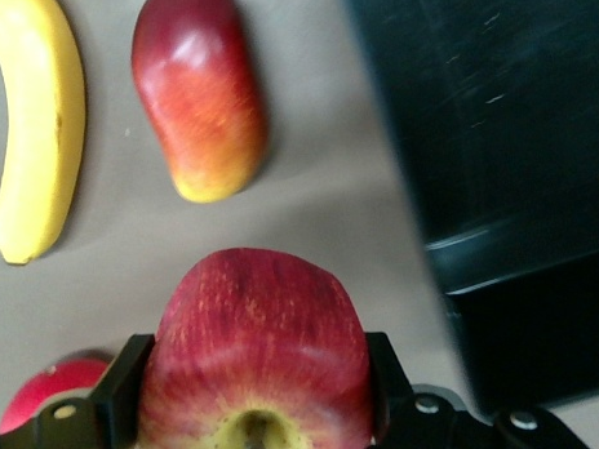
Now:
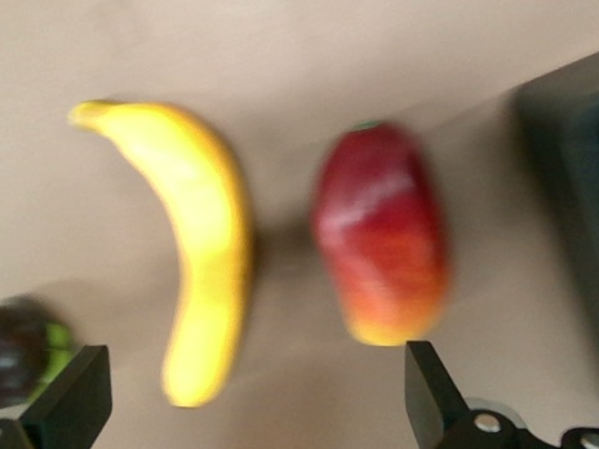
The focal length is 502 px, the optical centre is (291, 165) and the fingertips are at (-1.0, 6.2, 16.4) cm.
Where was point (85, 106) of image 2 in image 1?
out of view
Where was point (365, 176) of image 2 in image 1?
[173, 16]
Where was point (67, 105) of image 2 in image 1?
out of view
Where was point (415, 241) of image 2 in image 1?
[223, 88]
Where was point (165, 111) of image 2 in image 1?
out of view
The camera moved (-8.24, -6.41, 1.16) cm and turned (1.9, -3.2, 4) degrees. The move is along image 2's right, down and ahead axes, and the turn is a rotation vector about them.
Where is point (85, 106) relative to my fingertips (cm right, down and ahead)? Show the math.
Match in image 1: out of view, so can't triangulate
Estimated depth ≈ 26.9 cm
Right of the camera = (x − centre x) × depth ÷ focal length = (85 − 291) × 26.9 ÷ 502 = -11.0 cm
Down from the camera = (y − centre y) × depth ÷ focal length = (106 − 165) × 26.9 ÷ 502 = -3.2 cm
Offset = (right, down, depth) − fingertips = (-11.0, -3.2, 26.9) − (-1.0, 6.2, 16.4) = (-10.0, -9.4, 10.5) cm
If I closed now, would that point be between the fingertips? no
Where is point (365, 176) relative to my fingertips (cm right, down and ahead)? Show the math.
Match in image 1: (173, 16)
Lens distortion: small
Without the rotation = (173, 16) rotated by (-1.9, 3.2, -4) degrees = (194, 43)
Shift in x = 194 − 365 = -171 px
Pixels from centre = 194 − 291 = -97 px
Depth = (focal length × move right − pixels from centre × move ahead) ÷ shift = (502 × (-8.24) − (-97) × 1.16) ÷ (-171) = (-4136.48 − (-112.52)) ÷ (-171) = -4023.96 ÷ (-171) = 23.5 cm
Right of the camera = (x − centre x) × depth ÷ focal length = (365 − 291) × 23.5 ÷ 502 = 3.5 cm
Down from the camera = (y − centre y) × depth ÷ focal length = (176 − 165) × 23.5 ÷ 502 = 0.5 cm
Offset = (right, down, depth) − fingertips = (3.5, 0.5, 23.5) − (-1.0, 6.2, 16.4) = (4.5, -5.7, 7.1) cm
If I closed now, would that point be between the fingertips? no
